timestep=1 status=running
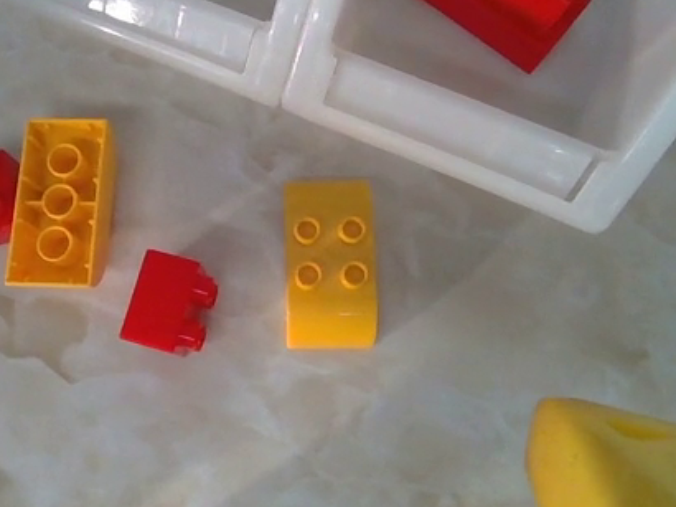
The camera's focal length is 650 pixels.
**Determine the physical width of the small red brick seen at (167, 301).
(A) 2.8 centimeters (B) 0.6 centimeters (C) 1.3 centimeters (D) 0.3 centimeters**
(A)

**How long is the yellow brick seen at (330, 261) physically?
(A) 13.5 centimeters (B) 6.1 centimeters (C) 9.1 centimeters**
(B)

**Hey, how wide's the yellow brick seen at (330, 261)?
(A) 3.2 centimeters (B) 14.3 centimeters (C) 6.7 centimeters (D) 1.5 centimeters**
(A)

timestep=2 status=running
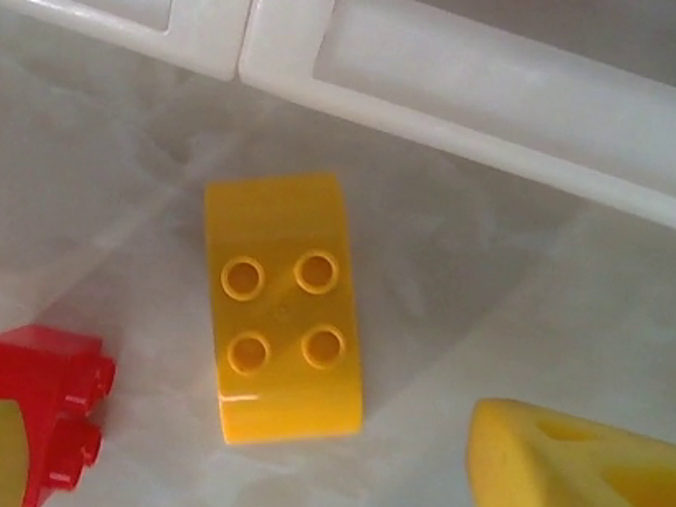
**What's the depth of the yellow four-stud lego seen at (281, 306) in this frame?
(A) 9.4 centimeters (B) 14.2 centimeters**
(B)

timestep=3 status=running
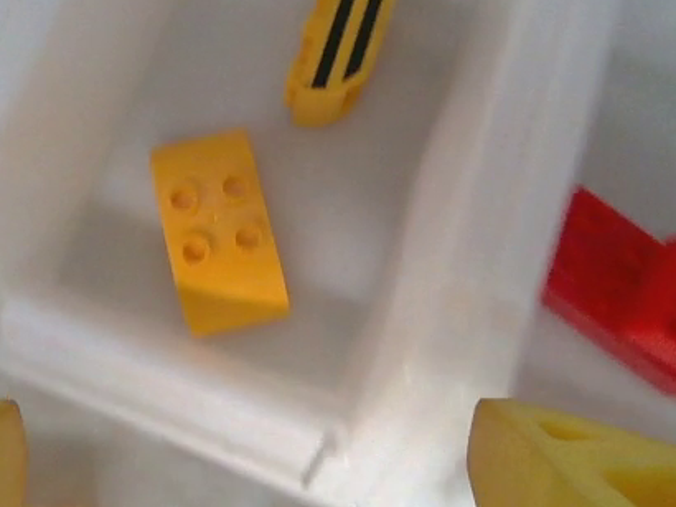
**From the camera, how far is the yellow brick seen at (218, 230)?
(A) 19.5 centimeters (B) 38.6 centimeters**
(A)

